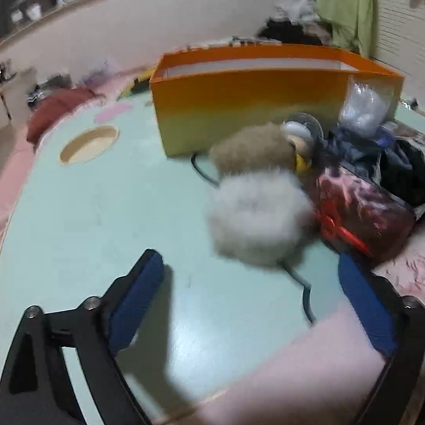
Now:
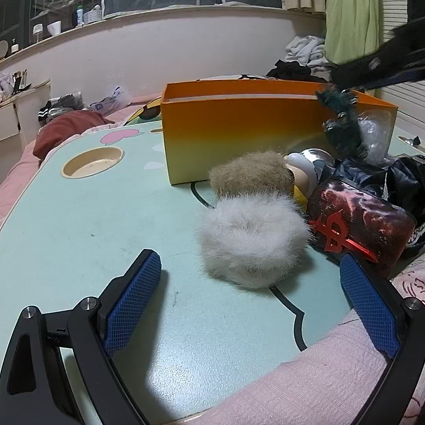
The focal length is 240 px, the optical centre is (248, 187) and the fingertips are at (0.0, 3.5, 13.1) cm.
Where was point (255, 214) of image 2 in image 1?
[259, 193]
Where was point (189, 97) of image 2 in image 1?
[183, 72]
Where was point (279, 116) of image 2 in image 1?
[275, 85]
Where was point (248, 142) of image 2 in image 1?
[245, 110]
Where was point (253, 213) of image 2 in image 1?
[257, 192]
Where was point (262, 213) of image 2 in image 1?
[265, 192]
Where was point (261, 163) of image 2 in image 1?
[262, 137]
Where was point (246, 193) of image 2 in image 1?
[249, 169]
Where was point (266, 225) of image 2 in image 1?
[270, 204]
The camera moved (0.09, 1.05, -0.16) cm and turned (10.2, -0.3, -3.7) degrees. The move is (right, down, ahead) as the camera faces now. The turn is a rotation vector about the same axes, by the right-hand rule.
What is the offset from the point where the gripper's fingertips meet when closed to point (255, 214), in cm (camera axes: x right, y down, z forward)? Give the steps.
Match in image 1: (259, 193)
Lens distortion: small
Corrected for the turn = (259, 193) rotated by (-10.2, 0.3, 3.7) degrees = (259, 237)
Shift in y = 237 − 214 = 23 px
Pixels from centre = 237 − 187 = 50 px
Depth = (focal length × move down − pixels from centre × move ahead) ÷ shift = (240 × 1.05 − 50 × (-0.16)) ÷ 23 = (252 − (-8)) ÷ 23 = 260 ÷ 23 = 11.3 cm
Right of the camera = (x − centre x) × depth ÷ focal length = (255 − 248) × 11.3 ÷ 240 = 0.3 cm
Down from the camera = (y − centre y) × depth ÷ focal length = (214 − 187) × 11.3 ÷ 240 = 1.3 cm
Offset = (right, down, depth) − fingertips = (0.3, 1.3, 11.3) − (0.0, 3.5, 13.1) = (0.3, -2.2, -1.8) cm
Would the fingertips close on that exact spot? no
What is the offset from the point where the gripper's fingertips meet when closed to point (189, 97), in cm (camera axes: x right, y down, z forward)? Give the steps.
Match in image 1: (183, 72)
Lens distortion: too large to triangulate
Depth by eye ≈ 26.9 cm
Right of the camera ≈ -7.1 cm
Down from the camera ≈ -10.8 cm
Offset = (right, down, depth) − fingertips = (-7.1, -10.8, 26.9) − (0.0, 3.5, 13.1) = (-7.1, -14.3, 13.8) cm
Would the fingertips close on that exact spot? no
